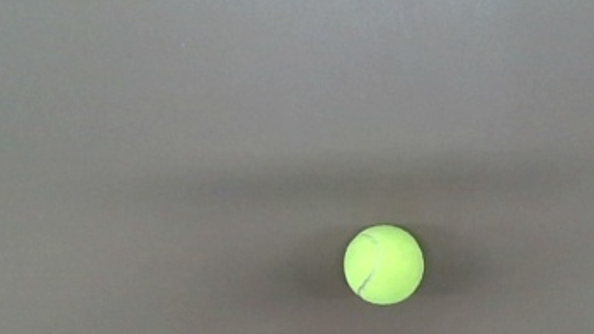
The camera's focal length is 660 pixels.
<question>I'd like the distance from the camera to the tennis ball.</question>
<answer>About 51 centimeters</answer>
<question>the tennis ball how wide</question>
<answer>About 6 centimeters</answer>
